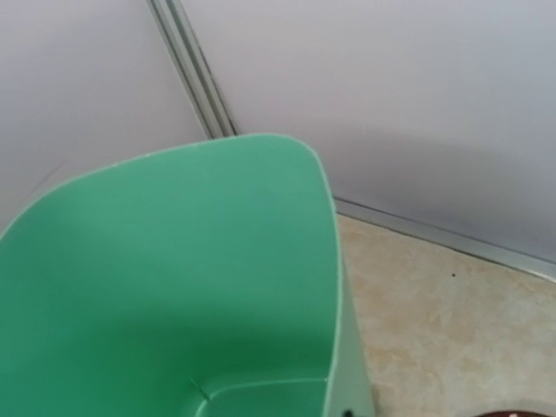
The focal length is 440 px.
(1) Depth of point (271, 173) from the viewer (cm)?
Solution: 25.4 centimeters
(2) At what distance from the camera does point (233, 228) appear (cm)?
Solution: 29.1 centimeters
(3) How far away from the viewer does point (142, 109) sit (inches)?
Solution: 22.3 inches
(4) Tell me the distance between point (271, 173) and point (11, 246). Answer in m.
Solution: 0.167 meters
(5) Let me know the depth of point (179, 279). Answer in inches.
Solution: 12.7 inches
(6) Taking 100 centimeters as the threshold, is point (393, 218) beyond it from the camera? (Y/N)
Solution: N
